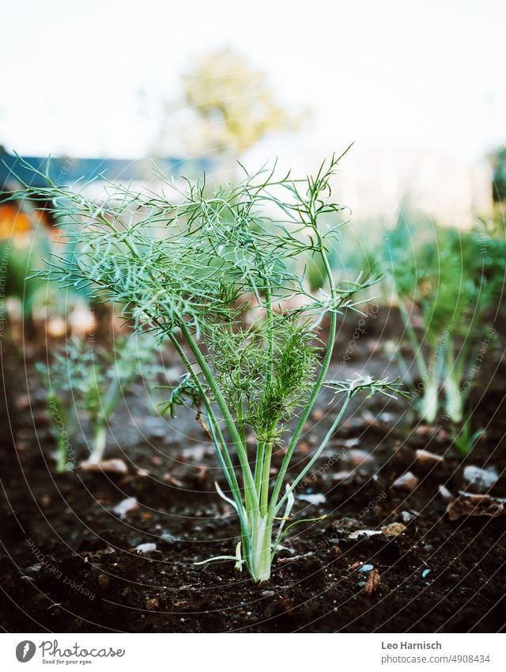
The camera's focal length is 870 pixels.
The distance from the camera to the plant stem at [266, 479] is 62 centimetres.
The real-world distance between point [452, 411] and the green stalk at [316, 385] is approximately 40 centimetres.
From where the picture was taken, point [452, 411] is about 94 centimetres away.
